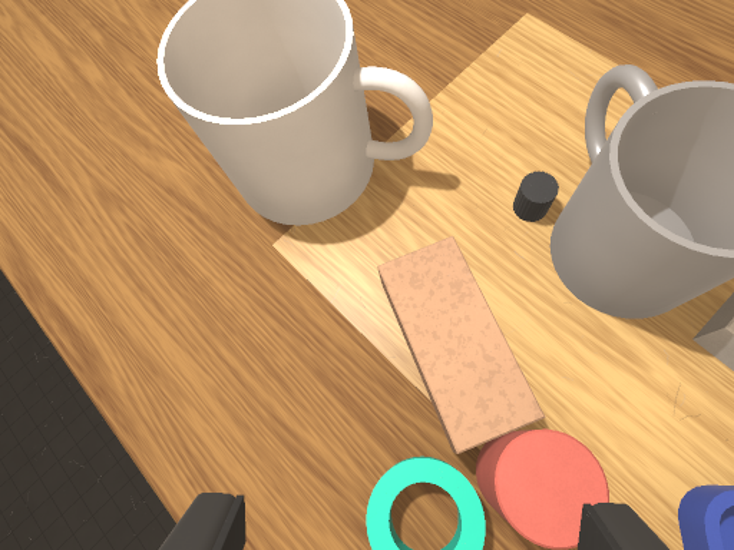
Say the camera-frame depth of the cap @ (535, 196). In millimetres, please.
243 millimetres
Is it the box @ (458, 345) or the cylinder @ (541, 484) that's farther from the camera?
the box
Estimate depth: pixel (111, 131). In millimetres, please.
321 millimetres
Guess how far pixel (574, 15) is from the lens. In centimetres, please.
31.0 centimetres
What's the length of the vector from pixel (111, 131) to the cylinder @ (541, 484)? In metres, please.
0.340 metres
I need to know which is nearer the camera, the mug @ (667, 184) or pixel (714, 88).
pixel (714, 88)
